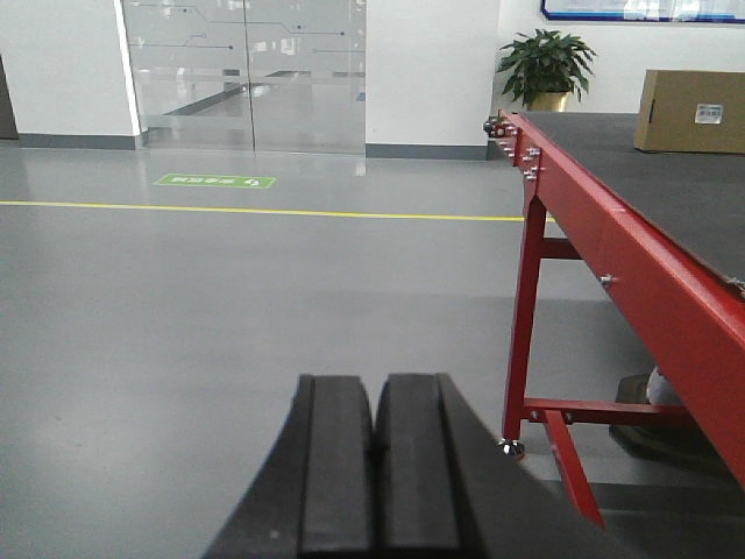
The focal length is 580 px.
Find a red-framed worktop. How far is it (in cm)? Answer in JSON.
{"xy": [605, 153], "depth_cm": 119.1}
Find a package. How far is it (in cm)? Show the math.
Location: (687, 111)
Edge pixels: (688, 151), (691, 71)
Apparent size = sqrt((691 - 688)^2 + (151 - 71)^2) = 80 px
Real size: about 16.0 cm
Distance from the camera = focal length * real size / apparent size = 580 * 16.0 / 80 = 116.0 cm
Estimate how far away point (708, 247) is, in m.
0.680
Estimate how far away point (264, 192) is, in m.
3.473
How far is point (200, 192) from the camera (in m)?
3.458
